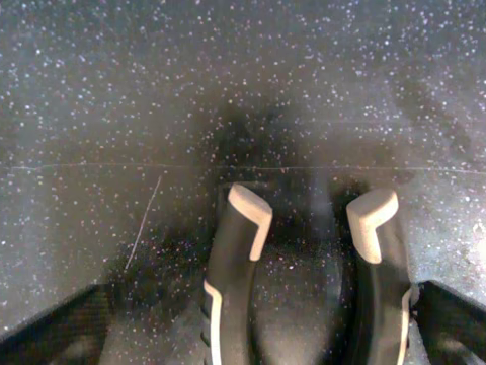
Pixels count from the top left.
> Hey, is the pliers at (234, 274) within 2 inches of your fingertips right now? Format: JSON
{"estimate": true}
